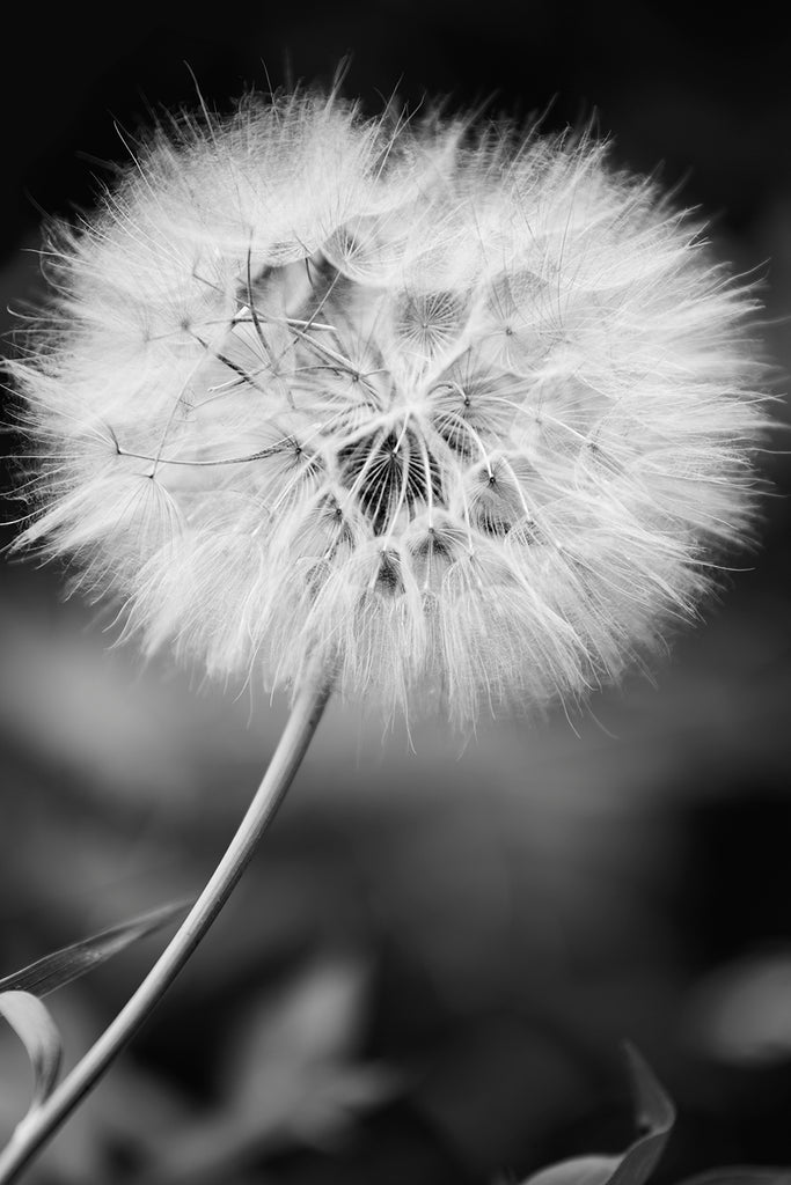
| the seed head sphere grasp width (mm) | 82 |
